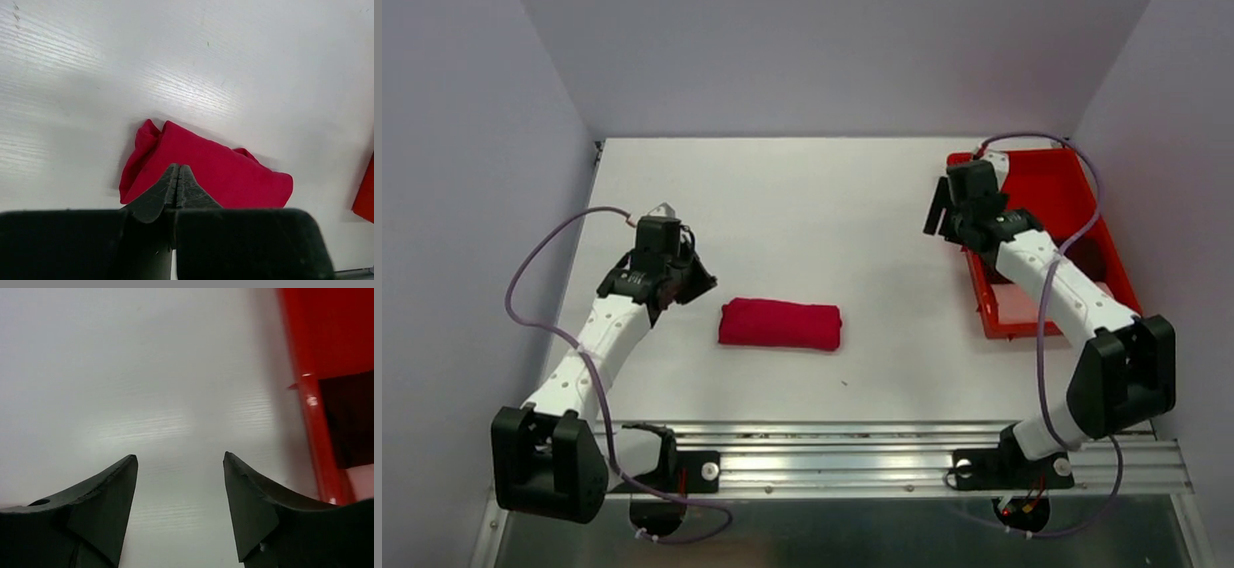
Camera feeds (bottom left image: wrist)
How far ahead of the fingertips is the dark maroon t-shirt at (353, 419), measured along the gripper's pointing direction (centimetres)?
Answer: about 8.2cm
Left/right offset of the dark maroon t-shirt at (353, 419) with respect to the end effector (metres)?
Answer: right 0.182m
